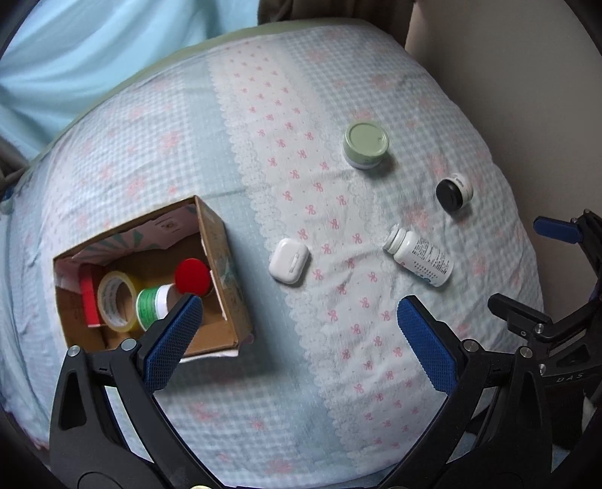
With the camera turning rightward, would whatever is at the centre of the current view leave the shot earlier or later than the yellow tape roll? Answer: later
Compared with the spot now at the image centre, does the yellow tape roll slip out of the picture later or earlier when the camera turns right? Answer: earlier
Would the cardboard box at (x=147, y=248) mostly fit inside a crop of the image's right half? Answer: no
